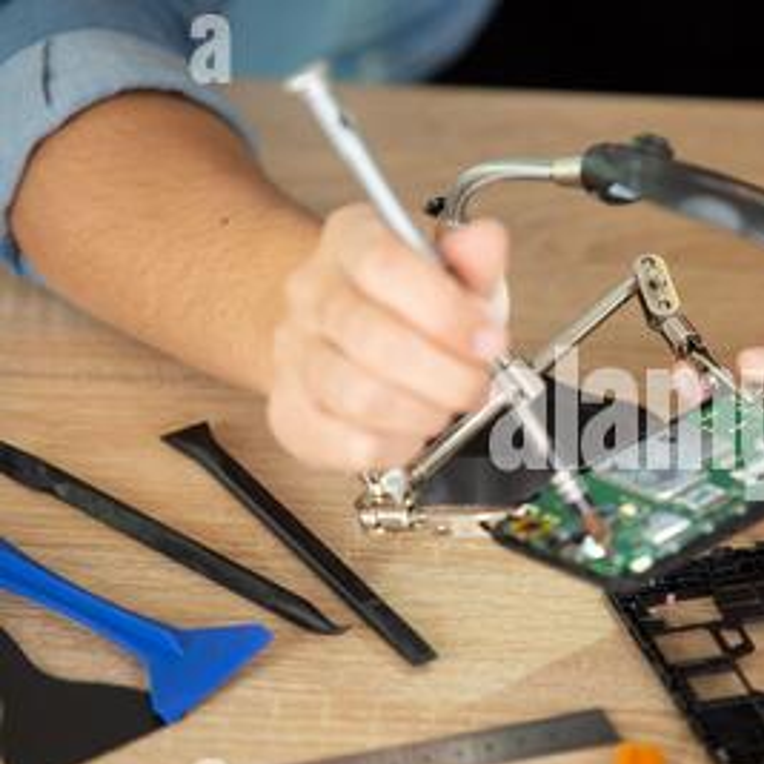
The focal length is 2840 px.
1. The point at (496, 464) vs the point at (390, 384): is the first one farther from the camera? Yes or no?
yes
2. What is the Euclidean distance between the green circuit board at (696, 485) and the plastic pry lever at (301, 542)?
139mm
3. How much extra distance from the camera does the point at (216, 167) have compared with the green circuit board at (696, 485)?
145mm
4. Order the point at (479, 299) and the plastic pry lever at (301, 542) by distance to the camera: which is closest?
the point at (479, 299)
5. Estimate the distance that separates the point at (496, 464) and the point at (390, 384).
138mm
